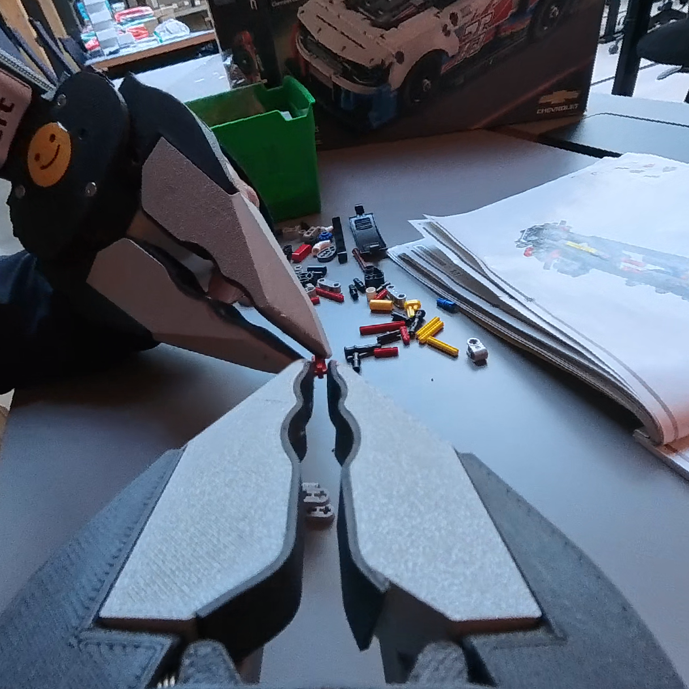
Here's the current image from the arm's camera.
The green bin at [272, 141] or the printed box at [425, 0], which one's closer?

green bin

